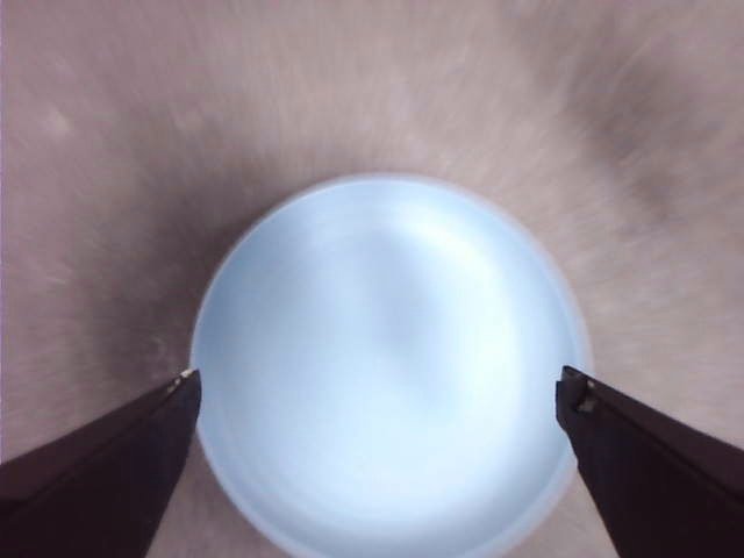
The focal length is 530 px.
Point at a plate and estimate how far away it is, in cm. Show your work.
Location: (388, 330)
Edges: (192, 366), (588, 366)
Apparent size = 588 - 192 = 396 px
True size ~ 20.7 cm
Distance from the camera = focal length * true size / apparent size = 530 * 20.7 / 396 = 27.7 cm
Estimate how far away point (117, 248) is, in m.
0.288
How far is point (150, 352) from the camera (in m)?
0.275
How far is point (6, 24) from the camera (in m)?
0.314
